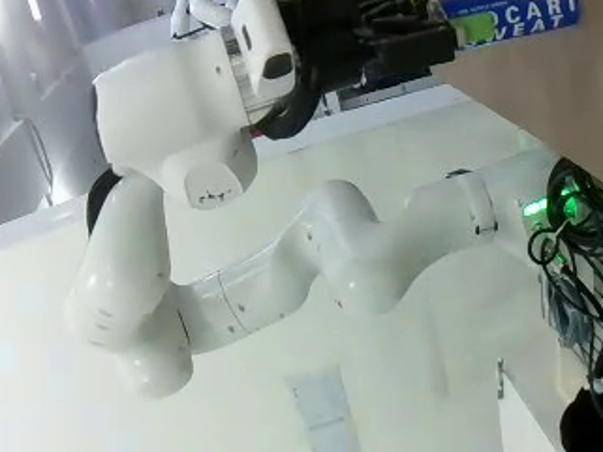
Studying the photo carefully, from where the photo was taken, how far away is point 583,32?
1.806 ft

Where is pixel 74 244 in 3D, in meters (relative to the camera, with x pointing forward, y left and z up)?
(1.929, 0.669, -0.046)

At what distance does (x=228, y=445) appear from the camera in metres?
2.29

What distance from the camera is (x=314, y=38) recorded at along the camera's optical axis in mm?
543

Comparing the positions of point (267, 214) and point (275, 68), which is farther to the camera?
point (267, 214)

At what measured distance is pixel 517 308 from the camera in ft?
7.45

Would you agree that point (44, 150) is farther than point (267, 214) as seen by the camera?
Yes

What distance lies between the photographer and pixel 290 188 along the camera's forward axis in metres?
1.92

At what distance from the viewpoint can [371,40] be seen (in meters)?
0.54

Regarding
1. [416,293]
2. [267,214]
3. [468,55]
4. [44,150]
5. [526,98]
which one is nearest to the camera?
[526,98]

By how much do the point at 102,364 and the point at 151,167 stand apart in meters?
1.67

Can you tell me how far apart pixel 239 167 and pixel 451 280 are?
1685 millimetres

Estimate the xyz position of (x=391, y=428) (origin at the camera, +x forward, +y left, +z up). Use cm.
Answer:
(238.1, -32.8, -73.5)

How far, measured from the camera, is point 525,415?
1139 millimetres

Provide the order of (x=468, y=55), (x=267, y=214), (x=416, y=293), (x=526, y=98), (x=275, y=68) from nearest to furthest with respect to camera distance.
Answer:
(x=275, y=68), (x=526, y=98), (x=468, y=55), (x=267, y=214), (x=416, y=293)

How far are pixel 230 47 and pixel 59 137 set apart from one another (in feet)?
13.10

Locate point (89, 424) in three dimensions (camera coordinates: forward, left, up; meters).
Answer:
(2.166, 0.728, -0.662)

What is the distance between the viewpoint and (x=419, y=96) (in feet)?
6.64

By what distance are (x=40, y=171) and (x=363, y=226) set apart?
10.703 feet

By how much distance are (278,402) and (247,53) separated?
6.172 feet

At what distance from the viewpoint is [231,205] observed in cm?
191.6

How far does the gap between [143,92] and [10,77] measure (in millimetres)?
3543

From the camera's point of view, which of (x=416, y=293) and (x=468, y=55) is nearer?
(x=468, y=55)
